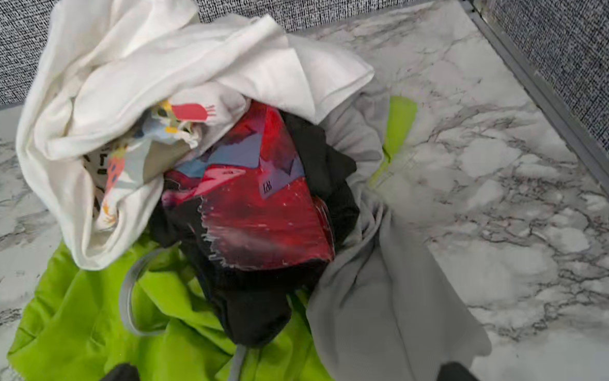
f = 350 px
the surface at (570,328) distance from viewpoint - 27 centimetres.
d(the surface at (174,19), the surface at (312,23)) - 33 centimetres.
measured depth of the surface at (29,40) - 48 centimetres.
the surface at (467,37) z-depth - 45 centimetres.
